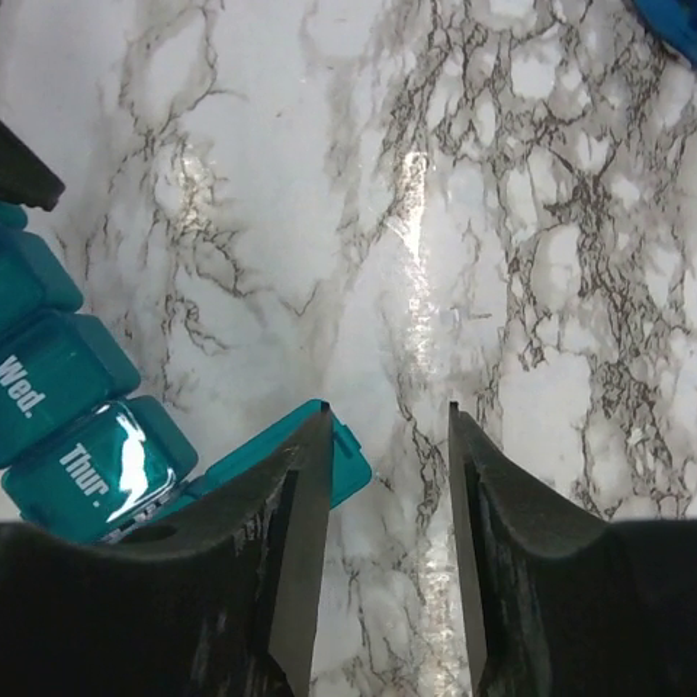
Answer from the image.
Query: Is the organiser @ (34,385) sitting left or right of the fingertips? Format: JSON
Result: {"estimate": "left"}
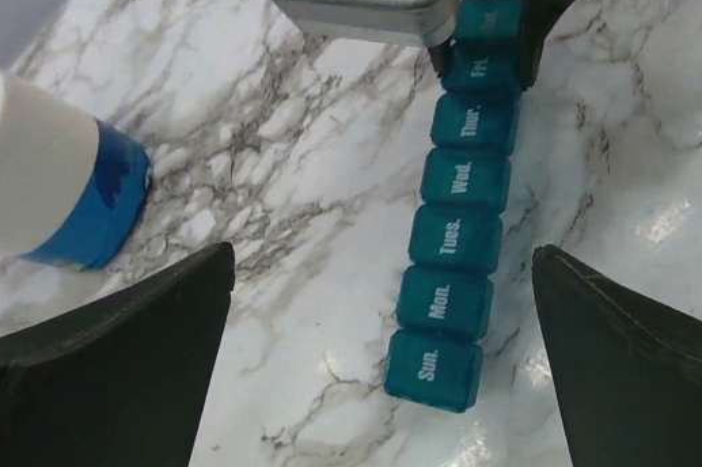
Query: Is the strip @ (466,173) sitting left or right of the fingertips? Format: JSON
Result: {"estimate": "right"}
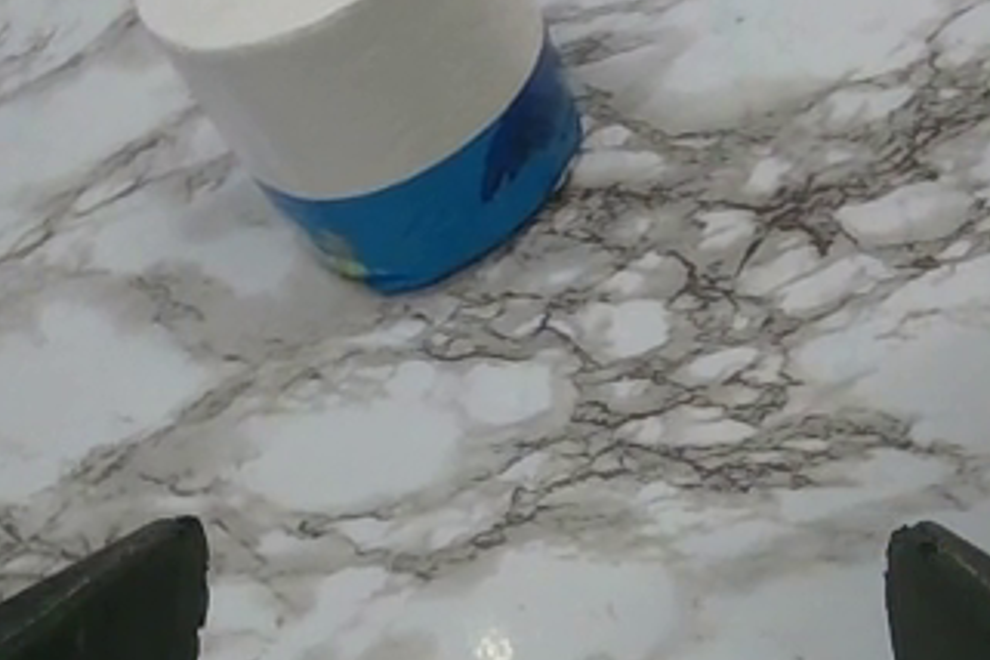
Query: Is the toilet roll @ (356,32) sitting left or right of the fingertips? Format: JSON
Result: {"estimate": "left"}
